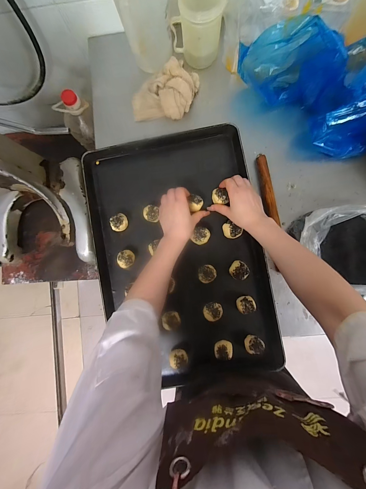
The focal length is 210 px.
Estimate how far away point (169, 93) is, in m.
0.53
